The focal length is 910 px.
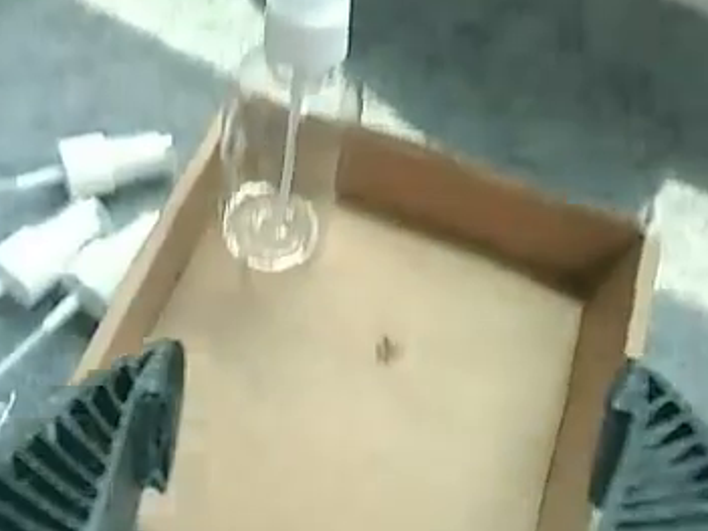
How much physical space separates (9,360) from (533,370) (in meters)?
0.178

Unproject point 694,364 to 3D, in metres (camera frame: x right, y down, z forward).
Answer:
(0.119, 0.034, 0.340)

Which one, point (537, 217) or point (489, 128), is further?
point (489, 128)

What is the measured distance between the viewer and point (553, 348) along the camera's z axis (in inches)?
13.03

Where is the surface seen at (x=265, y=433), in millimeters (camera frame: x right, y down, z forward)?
(-29, 54, 300)

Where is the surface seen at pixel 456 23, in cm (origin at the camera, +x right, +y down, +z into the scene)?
(4.5, -10.7, 40.0)

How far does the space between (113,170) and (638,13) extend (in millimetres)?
251

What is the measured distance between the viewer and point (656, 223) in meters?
0.366

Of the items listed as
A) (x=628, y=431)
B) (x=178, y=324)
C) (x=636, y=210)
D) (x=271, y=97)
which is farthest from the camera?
(x=636, y=210)

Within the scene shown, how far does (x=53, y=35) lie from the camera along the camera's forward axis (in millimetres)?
362

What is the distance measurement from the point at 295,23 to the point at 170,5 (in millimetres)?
173

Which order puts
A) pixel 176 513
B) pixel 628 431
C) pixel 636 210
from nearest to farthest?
1. pixel 628 431
2. pixel 176 513
3. pixel 636 210

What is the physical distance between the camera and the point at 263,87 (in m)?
0.254

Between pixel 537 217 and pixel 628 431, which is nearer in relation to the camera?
pixel 628 431

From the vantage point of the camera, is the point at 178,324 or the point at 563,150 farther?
the point at 563,150

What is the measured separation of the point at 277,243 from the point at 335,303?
36 millimetres

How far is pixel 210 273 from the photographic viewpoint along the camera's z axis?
0.322 metres

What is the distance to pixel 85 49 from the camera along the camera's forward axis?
361 mm

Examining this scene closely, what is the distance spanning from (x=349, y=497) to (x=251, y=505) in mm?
31

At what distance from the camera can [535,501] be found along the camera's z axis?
0.304 meters

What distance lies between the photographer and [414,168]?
322 millimetres

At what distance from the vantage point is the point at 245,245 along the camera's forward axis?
12.02 inches
